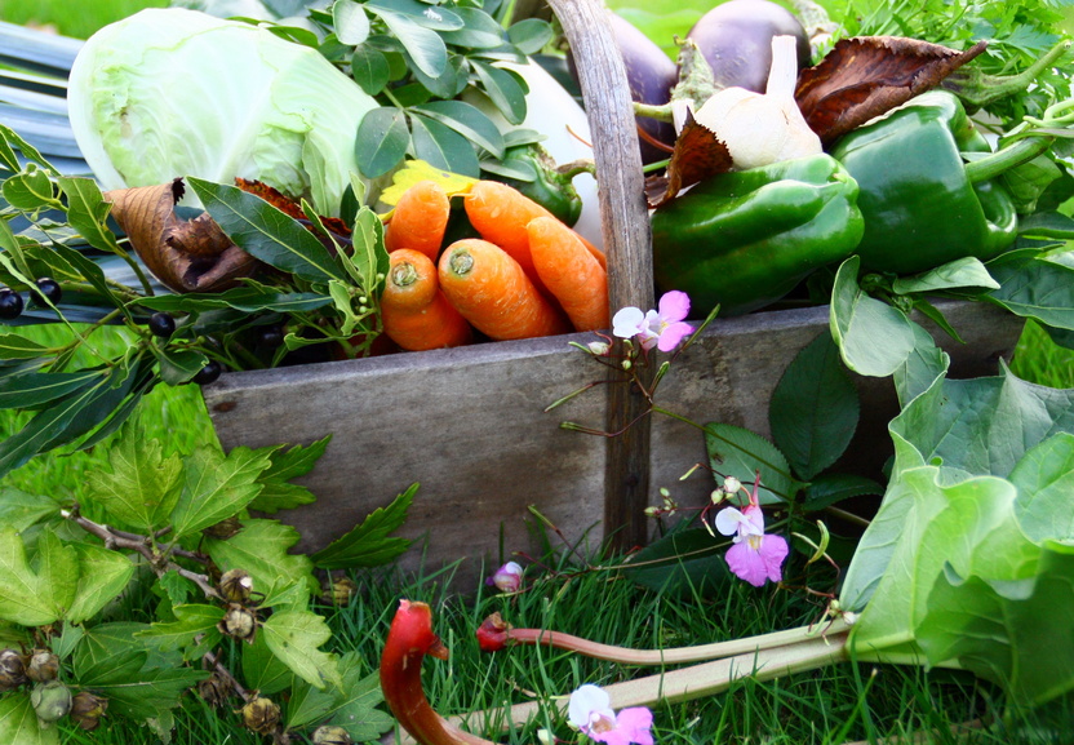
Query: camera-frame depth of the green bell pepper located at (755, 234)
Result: Estimated at 55.4 cm.
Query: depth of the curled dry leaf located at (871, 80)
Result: Estimated at 60.3 cm.
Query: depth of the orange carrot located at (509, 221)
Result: Estimated at 58.3 cm.
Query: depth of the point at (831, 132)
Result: Estimated at 61.8 cm.
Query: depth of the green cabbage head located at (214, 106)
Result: Estimated at 60.4 cm.
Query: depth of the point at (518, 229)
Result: Estimated at 58.6 cm.
